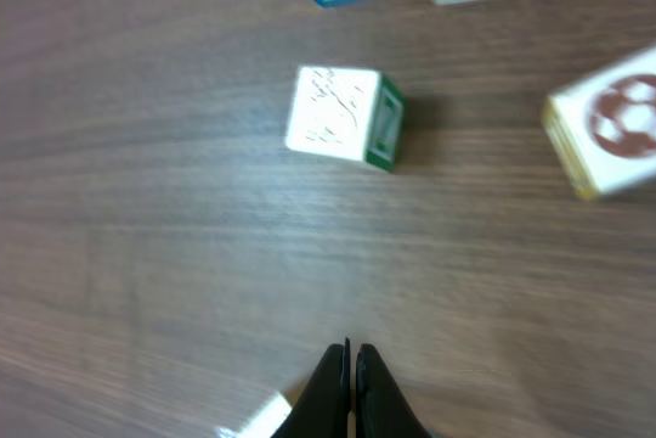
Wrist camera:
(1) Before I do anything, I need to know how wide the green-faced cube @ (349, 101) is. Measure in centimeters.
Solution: 4.0 cm
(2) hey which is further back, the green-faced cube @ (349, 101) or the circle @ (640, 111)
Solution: the green-faced cube
